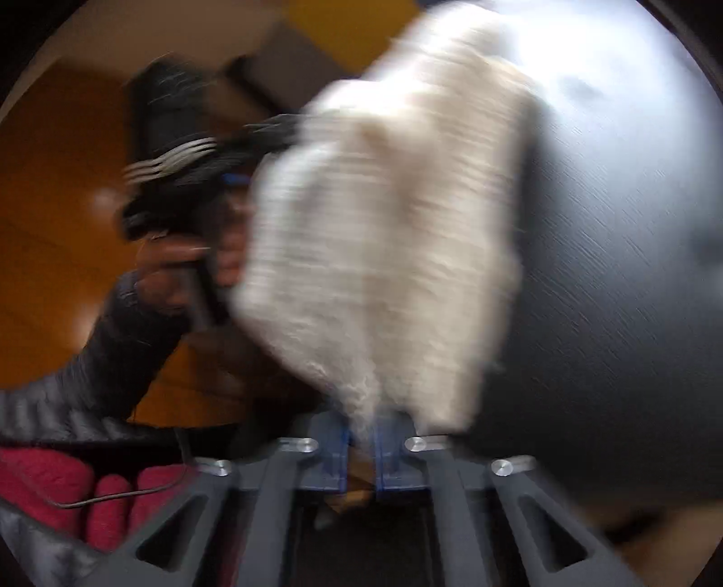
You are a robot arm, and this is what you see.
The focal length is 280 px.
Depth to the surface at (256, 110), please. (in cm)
around 122.0 cm
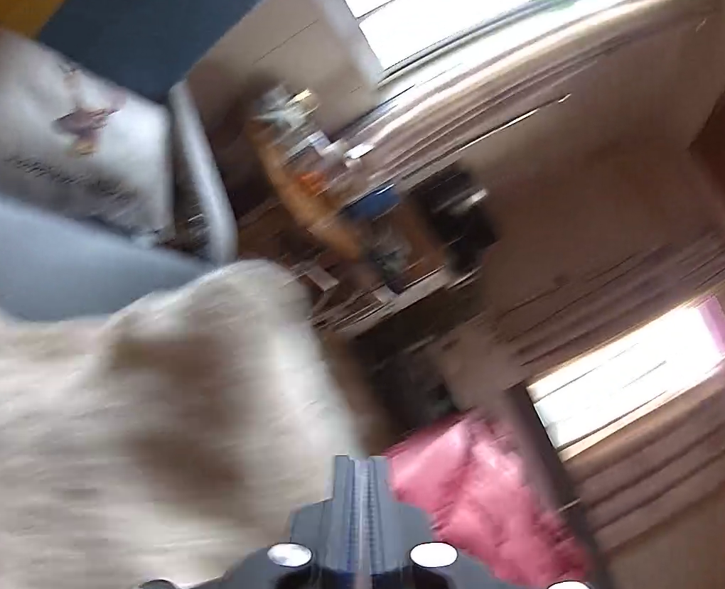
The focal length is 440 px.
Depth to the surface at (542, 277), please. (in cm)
around 311.2 cm
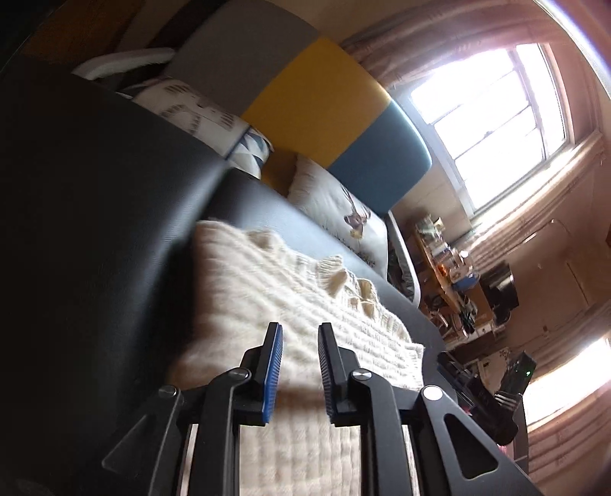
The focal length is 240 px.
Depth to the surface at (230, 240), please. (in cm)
around 20.4 cm
